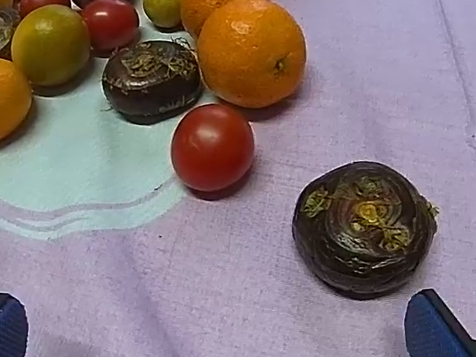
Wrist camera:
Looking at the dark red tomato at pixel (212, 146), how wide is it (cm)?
2.9 centimetres.
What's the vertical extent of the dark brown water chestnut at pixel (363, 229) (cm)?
2.2 centimetres.
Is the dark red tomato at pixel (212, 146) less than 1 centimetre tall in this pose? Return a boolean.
False
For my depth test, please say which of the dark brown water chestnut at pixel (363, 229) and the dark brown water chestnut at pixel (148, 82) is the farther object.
The dark brown water chestnut at pixel (148, 82).
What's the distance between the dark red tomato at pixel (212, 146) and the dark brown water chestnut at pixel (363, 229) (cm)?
5.8 centimetres.
